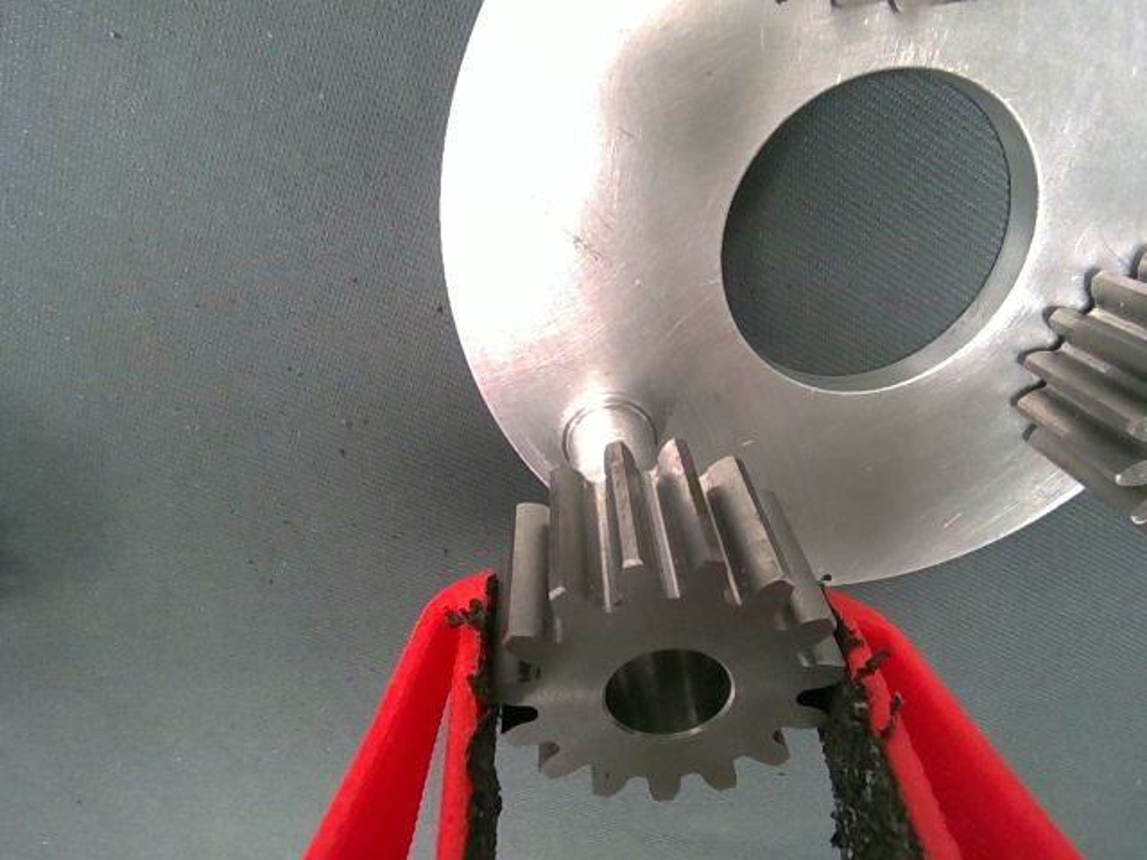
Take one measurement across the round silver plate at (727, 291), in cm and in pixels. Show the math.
Physical size ≈ 10.7 cm
Edge pixels: (450, 291), (1083, 291)
Size in the image = 1083 - 450 = 633 px
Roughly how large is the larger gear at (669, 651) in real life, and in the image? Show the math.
Physical size ≈ 4.5 cm
Edge pixels: (663, 449), (674, 794)
Size in the image = √((674 - 663)² + (794 - 449)²) = 345 px
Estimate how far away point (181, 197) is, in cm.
11.0
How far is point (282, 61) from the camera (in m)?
0.102
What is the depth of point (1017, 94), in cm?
10.4
